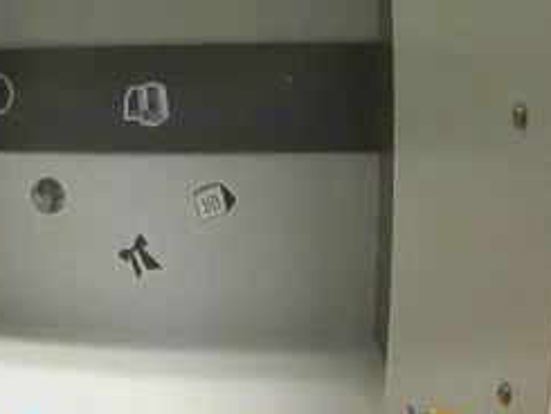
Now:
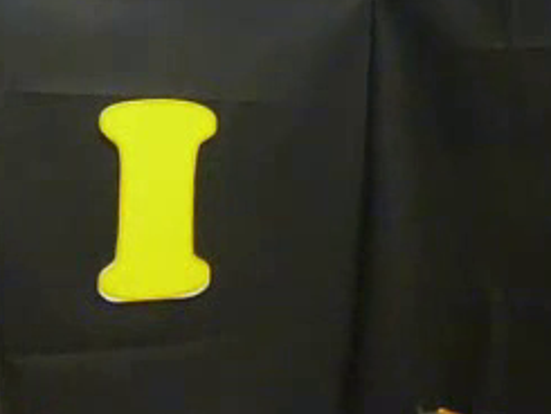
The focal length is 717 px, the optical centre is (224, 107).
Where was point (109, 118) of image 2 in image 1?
hidden
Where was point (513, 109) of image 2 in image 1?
out of view
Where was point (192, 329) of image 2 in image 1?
hidden
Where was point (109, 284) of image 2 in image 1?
hidden
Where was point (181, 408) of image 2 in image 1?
hidden
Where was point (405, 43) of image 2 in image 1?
out of view
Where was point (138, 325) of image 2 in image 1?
hidden
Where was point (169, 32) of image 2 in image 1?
hidden
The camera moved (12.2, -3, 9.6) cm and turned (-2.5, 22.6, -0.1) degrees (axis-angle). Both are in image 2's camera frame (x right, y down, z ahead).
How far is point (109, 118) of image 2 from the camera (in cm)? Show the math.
Match in image 1: hidden, so can't triangulate
Depth ≈ 100.2 cm
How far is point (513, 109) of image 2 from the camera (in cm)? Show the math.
Match in image 1: out of view, so can't triangulate
Depth ≈ 91.4 cm
